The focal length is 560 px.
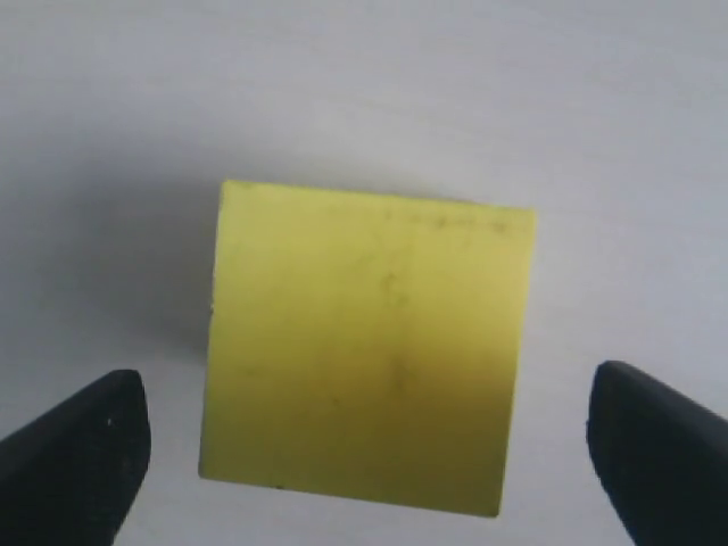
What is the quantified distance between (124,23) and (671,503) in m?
0.182

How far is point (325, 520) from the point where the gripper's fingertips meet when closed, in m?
0.079

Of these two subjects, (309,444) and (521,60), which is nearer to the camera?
(309,444)

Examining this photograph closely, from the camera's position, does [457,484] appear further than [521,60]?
No

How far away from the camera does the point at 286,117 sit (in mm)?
169

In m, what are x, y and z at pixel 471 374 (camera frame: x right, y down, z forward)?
(0.021, 0.024, 0.109)

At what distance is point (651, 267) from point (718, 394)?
0.042 m

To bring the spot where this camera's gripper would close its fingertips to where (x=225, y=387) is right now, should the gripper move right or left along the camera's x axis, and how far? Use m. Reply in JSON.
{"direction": "left", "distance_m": 0.029}

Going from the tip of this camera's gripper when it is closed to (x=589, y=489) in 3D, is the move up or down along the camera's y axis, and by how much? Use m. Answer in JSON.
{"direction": "down", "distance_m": 0.038}

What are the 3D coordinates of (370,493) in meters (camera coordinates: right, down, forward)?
(0.002, 0.048, 0.112)

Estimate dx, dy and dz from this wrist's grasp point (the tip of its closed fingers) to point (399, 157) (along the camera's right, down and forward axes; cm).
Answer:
(1.0, -6.2, 4.7)

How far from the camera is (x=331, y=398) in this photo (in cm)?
11.2

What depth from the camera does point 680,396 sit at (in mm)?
101

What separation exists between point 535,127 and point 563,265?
0.041 meters

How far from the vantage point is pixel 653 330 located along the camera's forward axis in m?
0.165

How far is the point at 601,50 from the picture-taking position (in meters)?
0.159

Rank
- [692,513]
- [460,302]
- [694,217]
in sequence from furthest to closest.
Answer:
[694,217], [460,302], [692,513]

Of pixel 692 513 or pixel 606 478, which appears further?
pixel 606 478

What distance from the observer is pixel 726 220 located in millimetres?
160

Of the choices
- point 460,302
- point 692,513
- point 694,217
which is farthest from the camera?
point 694,217

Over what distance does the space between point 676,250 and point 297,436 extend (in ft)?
0.394

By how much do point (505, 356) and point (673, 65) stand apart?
10.6 centimetres

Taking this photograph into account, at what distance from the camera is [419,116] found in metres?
0.165

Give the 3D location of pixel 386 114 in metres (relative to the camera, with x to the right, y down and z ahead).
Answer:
(0.007, -0.041, 0.166)

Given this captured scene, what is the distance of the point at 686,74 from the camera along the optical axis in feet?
0.518

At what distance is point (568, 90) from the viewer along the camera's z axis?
16.1cm
